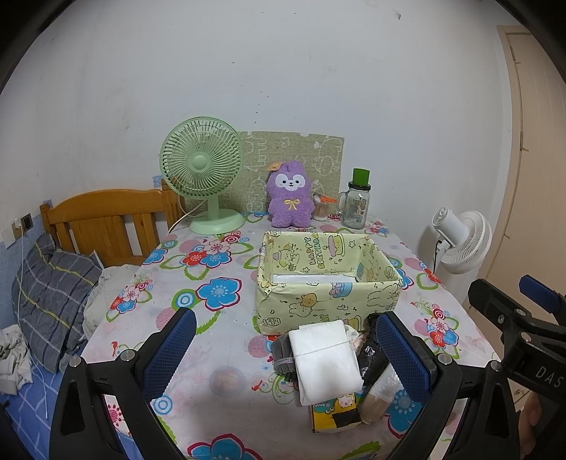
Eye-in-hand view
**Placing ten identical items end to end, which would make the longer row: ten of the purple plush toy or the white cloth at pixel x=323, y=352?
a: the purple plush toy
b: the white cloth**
a

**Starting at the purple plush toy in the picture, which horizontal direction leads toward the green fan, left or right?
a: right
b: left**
b

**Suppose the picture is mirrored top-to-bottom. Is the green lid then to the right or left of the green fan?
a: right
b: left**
a

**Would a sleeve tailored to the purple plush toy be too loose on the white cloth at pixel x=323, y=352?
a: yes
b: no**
a

